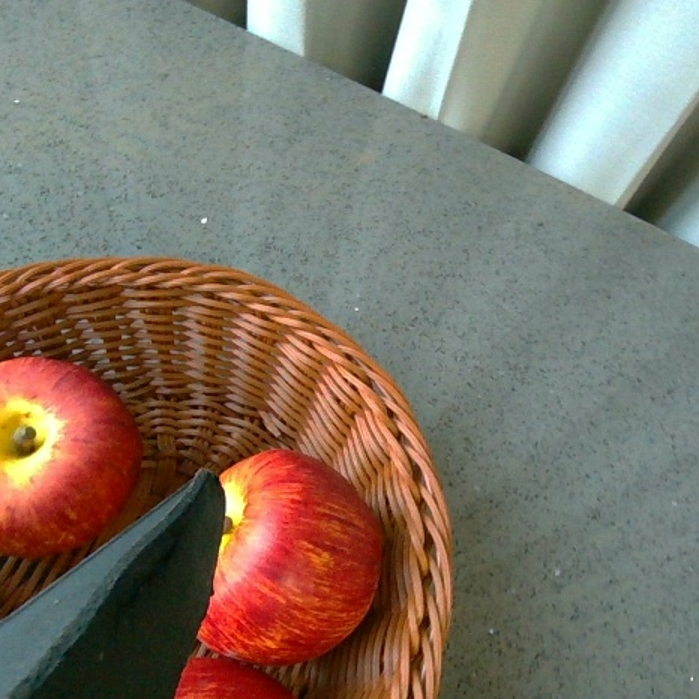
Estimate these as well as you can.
Q1. Is a small leftward camera yaw a good way to centre the apple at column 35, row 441?
1. no
2. yes
A1. 2

Q2. If the gripper swept sideways toward the apple, which of its sides, left or right, would the gripper reach first, as seen from the camera?
1. right
2. left
A2. 1

